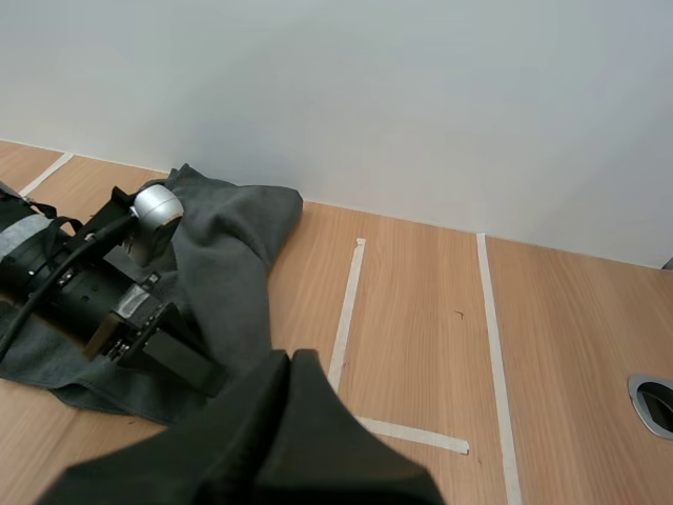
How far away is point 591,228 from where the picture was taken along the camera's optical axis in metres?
0.538

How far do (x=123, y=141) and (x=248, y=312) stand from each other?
0.348 meters

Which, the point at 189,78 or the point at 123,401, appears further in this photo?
the point at 189,78

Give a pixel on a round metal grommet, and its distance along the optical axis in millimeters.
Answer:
[652, 398], 417 millimeters

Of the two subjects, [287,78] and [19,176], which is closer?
[287,78]

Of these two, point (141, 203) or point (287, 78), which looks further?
point (287, 78)

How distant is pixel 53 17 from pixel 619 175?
2.232ft

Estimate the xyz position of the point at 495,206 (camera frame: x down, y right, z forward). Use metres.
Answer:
(-0.065, 0.205, 0.539)

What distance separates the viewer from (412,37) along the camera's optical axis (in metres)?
0.411

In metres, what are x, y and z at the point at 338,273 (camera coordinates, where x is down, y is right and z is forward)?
(0.020, -0.004, 0.493)

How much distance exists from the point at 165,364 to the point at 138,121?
39.5cm

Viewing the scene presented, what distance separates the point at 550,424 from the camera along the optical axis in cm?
38.4

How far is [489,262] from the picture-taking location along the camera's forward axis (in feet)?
1.756

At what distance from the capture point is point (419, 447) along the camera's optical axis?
35.5cm

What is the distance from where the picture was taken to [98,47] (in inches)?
18.60

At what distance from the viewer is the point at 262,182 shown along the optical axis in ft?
1.890

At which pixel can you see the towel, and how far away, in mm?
[232, 225], 460 mm

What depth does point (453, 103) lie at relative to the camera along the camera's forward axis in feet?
1.485

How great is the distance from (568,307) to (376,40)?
38.1cm
